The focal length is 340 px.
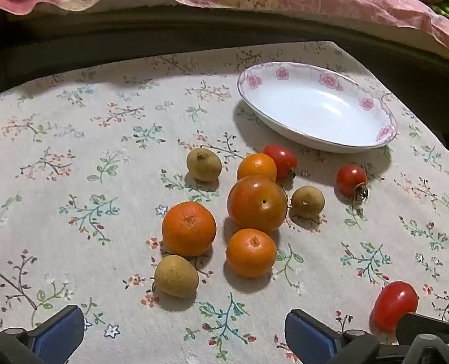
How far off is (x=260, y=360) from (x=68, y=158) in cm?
23.4

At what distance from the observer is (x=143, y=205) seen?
253 millimetres

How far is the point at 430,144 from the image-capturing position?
38.6cm

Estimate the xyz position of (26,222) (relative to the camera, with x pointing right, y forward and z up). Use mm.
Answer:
(-150, 221, -27)

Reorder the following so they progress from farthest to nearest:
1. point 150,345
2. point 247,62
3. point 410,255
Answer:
1. point 247,62
2. point 410,255
3. point 150,345

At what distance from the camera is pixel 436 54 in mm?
554

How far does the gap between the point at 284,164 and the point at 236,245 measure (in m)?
0.10

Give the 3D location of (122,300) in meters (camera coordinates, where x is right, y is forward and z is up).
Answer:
(-0.063, 0.190, -0.072)

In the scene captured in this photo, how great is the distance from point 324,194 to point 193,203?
0.13 metres

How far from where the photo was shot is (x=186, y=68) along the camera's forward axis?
0.45 metres

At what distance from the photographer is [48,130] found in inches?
12.31

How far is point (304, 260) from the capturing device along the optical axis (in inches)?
9.19

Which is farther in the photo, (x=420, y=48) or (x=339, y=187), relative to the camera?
(x=420, y=48)

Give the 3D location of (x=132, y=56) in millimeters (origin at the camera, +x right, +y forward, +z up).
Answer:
(-124, 437, 182)

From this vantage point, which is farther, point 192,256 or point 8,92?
point 8,92

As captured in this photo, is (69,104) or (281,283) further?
(69,104)

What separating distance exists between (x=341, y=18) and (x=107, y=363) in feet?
1.83

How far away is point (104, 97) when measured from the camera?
0.38 metres

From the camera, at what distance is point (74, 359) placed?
15.6 centimetres

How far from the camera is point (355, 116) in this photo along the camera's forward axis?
38.8cm

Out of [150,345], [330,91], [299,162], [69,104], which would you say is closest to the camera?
[150,345]

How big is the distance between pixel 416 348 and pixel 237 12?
47.3 cm

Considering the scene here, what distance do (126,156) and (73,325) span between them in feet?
0.65
